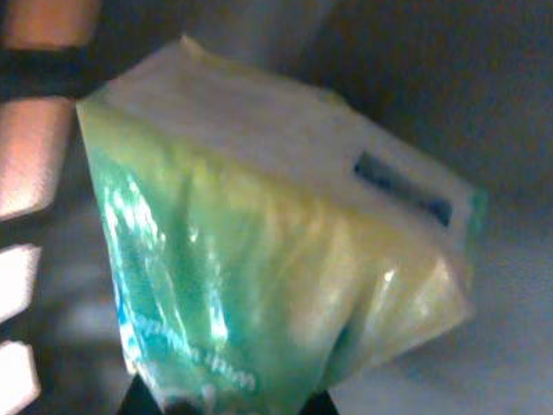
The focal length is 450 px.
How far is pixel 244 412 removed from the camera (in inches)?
2.66

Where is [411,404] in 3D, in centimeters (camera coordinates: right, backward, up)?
(3.9, -13.6, -5.8)

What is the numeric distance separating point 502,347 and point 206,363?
3.47 inches

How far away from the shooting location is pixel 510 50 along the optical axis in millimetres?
101

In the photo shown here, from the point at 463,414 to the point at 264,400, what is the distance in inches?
3.46

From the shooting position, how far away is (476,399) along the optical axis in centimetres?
12.9

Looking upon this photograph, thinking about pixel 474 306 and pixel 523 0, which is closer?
pixel 523 0

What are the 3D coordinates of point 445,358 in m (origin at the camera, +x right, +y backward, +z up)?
(0.046, -0.128, -0.041)

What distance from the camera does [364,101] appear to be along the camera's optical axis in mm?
114

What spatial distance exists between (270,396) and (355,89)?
0.076m

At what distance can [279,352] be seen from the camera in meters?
0.068

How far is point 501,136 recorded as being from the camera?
0.107m

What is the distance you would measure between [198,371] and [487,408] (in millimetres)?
96

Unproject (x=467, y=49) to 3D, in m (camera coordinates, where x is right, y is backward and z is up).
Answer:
(0.042, -0.103, 0.035)

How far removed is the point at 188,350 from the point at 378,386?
8.8cm

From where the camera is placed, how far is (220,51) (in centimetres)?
12.3

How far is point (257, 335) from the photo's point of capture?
6.8 centimetres

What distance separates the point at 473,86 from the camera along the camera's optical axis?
0.105 metres
